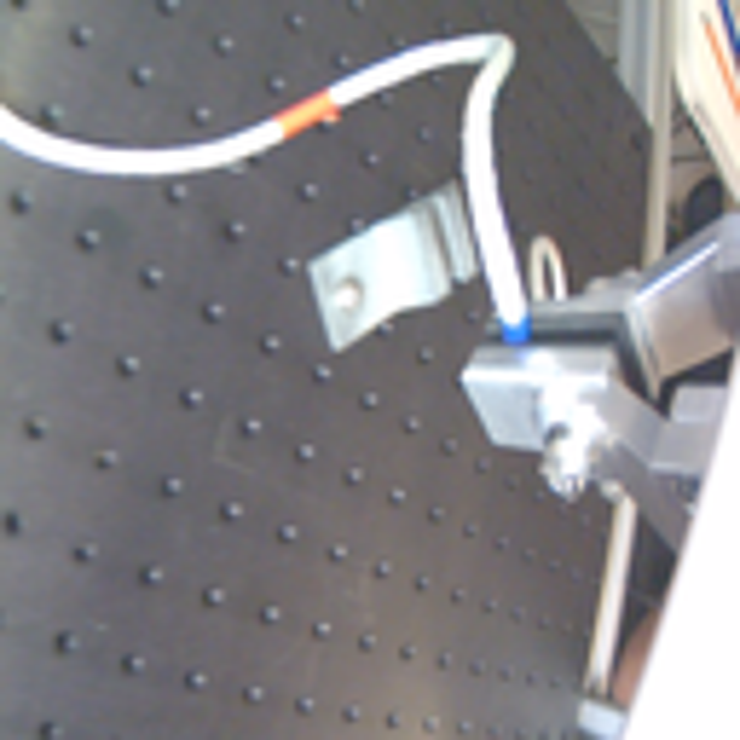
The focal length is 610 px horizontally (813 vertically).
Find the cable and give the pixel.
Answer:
(176, 158)

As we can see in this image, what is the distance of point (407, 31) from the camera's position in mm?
275

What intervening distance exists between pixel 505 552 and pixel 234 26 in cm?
23.2

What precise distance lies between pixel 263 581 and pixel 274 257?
9.4 cm

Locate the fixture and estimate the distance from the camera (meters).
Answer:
(390, 268), 0.250 meters

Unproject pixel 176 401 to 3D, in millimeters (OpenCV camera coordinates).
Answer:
(-67, 9, 207)

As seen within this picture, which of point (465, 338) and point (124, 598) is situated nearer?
point (124, 598)

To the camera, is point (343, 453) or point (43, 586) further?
point (343, 453)

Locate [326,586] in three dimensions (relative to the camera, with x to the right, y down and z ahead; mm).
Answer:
(-16, 67, 243)

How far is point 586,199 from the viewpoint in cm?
36.0

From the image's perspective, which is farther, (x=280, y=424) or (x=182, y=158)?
(x=280, y=424)

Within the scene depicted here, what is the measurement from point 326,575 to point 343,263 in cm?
9.6

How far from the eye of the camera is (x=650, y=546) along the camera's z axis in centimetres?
71.3

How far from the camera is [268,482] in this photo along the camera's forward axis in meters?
0.229

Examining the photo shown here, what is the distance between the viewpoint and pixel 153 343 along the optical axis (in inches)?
7.98

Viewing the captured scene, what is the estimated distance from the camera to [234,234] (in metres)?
0.222

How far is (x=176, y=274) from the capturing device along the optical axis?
20.8 cm

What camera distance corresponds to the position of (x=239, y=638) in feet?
0.721

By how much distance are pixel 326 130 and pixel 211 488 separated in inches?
4.69
